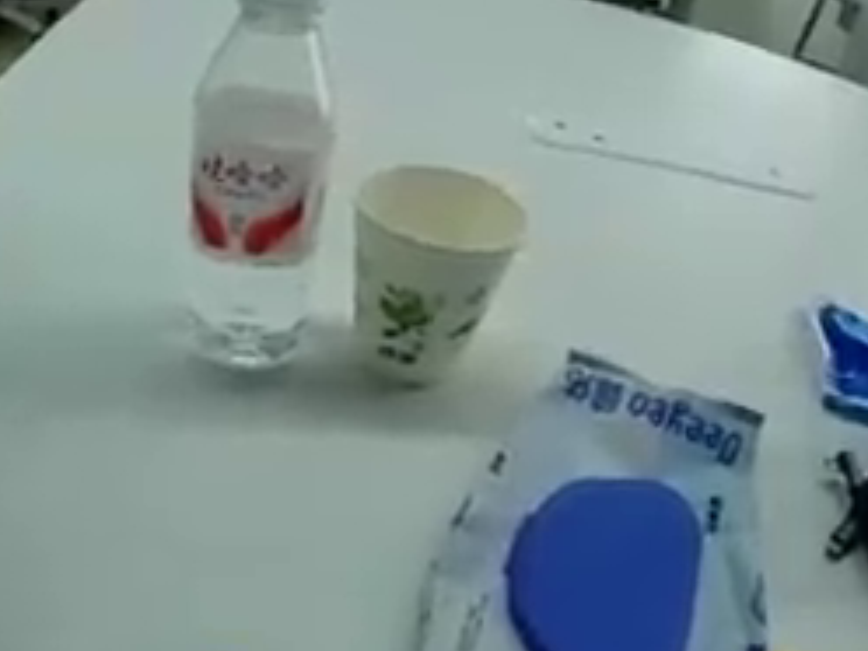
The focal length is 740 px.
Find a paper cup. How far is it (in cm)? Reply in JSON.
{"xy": [425, 267], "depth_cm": 28.6}
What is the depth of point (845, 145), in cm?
86.8
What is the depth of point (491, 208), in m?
0.320
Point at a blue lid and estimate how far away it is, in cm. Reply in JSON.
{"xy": [582, 596], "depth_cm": 25.7}
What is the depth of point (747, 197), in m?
0.612
